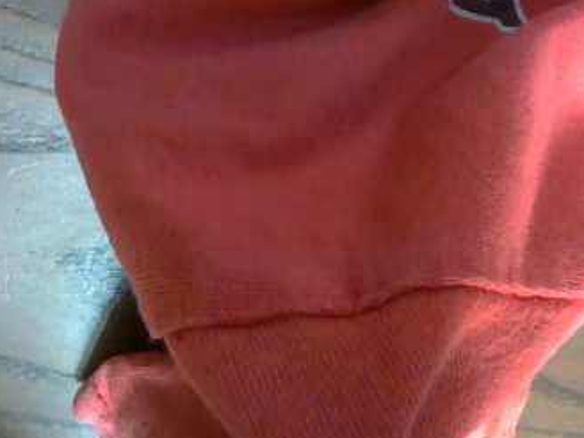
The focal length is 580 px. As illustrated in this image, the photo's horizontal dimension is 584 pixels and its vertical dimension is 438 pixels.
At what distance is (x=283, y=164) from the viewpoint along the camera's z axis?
12.4 centimetres

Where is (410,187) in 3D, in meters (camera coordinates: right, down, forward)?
(0.026, -0.007, 0.126)

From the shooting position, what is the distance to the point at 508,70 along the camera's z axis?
0.13 m

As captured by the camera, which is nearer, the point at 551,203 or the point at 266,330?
the point at 266,330

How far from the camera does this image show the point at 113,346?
16.6cm

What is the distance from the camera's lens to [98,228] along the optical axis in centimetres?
15.3

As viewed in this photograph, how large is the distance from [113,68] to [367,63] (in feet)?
0.18

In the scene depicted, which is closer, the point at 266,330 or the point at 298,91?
the point at 266,330

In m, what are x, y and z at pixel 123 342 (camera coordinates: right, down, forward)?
(-0.047, 0.035, 0.166)

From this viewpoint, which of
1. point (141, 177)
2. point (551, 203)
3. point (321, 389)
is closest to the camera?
point (321, 389)

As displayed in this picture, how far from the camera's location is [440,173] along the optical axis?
5.02 inches

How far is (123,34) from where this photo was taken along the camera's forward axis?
124 millimetres

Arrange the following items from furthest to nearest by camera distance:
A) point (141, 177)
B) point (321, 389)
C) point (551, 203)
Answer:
point (551, 203), point (141, 177), point (321, 389)

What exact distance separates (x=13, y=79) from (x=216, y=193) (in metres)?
0.06

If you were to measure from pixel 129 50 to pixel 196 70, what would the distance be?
1.4cm

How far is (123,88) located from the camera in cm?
12.3

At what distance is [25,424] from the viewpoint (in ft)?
0.56

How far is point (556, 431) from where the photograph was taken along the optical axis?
0.709 ft

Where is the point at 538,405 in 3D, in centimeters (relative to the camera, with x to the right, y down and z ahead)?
(9.4, 7.1, 20.8)

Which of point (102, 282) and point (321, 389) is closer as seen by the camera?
point (321, 389)

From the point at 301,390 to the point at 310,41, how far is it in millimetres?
78

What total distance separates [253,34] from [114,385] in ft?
0.33
